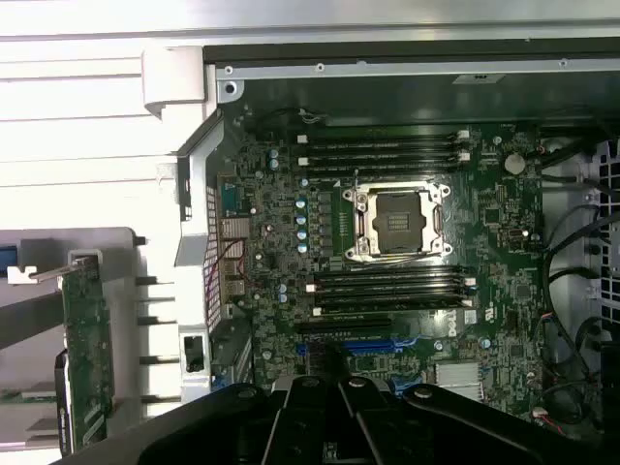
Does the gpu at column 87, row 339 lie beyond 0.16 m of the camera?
yep

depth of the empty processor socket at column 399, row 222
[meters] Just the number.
0.359

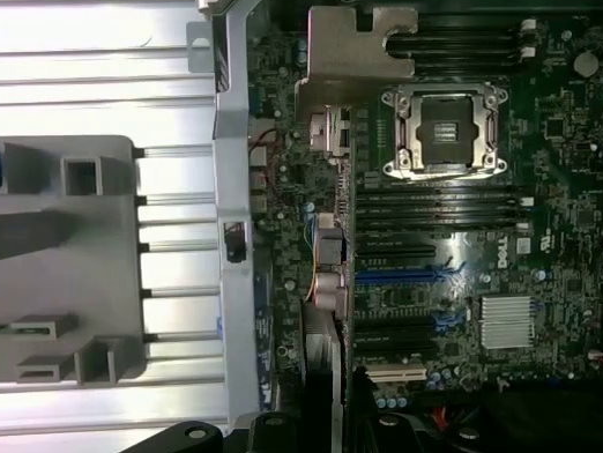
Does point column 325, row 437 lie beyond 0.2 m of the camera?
nope

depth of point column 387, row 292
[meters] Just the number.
0.377

